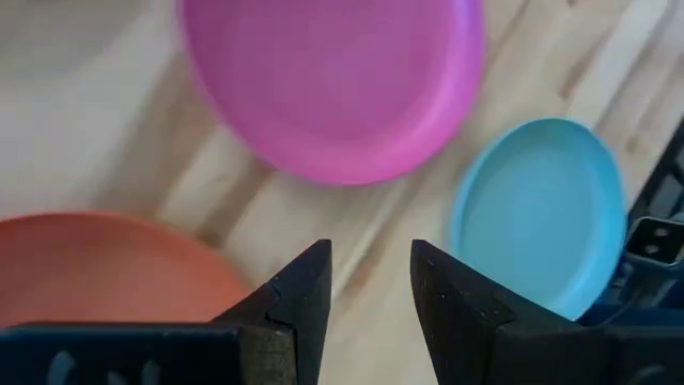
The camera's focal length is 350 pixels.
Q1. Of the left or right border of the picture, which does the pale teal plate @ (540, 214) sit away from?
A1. Left

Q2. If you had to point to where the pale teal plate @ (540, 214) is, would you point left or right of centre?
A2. Right

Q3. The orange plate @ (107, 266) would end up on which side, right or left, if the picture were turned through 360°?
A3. Left

